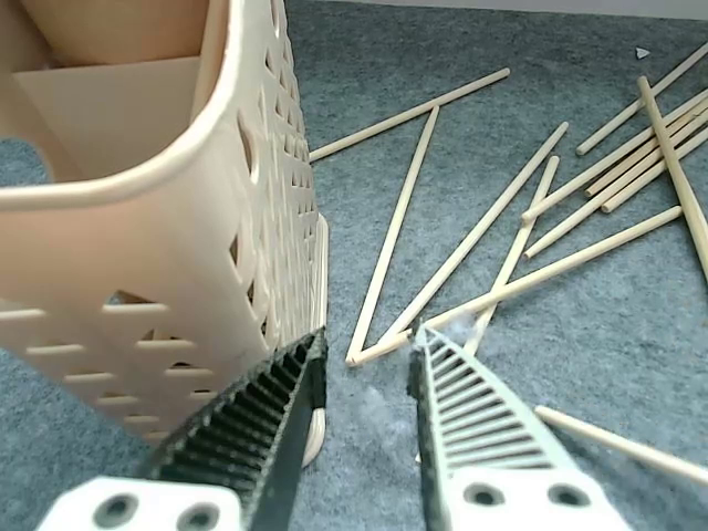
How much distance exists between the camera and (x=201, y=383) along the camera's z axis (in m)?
0.144

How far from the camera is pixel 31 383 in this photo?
0.227m

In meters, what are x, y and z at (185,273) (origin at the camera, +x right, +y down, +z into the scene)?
(-0.032, 0.003, 0.102)

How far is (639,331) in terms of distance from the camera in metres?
0.240

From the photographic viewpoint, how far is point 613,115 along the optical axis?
337 mm

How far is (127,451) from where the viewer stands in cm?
21.2

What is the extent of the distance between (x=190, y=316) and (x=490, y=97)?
291 millimetres

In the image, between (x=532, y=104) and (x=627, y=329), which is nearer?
(x=627, y=329)

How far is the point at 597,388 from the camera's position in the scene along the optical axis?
22.3cm

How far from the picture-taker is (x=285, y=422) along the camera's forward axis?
0.326ft

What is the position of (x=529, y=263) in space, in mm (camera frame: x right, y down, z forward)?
(97, 2, 266)

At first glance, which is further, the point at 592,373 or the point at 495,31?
the point at 495,31

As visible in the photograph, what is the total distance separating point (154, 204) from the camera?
0.086 m

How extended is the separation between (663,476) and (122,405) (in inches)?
8.18

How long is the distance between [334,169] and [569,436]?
18.6 centimetres

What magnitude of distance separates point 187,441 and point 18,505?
0.538ft

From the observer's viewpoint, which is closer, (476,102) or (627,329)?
(627,329)

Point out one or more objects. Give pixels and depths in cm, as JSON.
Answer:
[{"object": "basket wall", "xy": [189, 221], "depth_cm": 9.2}]
